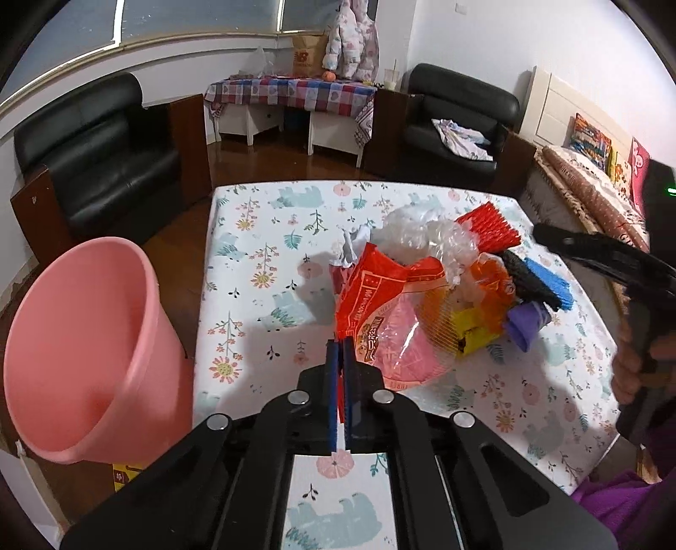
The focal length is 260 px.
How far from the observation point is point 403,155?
129.7 centimetres

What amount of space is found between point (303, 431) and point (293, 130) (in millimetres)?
2341

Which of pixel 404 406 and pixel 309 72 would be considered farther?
pixel 309 72

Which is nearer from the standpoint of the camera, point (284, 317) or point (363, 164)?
point (284, 317)

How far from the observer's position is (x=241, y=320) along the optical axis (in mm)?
198

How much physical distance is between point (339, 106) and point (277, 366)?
1.531 meters

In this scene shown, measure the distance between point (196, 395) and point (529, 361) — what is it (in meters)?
0.288

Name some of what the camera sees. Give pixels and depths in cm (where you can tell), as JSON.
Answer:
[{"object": "floral-print tablecloth", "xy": [262, 237], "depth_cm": 26.7}, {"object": "pink plastic bucket", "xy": [80, 351]}]

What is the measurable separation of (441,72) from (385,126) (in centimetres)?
76.9

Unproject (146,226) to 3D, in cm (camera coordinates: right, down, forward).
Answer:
(-80.9, -22.1, 86.0)

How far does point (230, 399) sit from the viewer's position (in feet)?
0.495

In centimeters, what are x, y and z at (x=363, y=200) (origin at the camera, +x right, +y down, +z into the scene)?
(3.2, -10.5, 33.6)

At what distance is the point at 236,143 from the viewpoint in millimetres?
1740

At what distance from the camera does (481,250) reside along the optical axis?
9.18 inches

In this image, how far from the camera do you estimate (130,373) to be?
0.113 meters

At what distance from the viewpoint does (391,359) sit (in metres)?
0.147

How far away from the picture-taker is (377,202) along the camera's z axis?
1.112 ft

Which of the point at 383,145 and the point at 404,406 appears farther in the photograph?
the point at 383,145
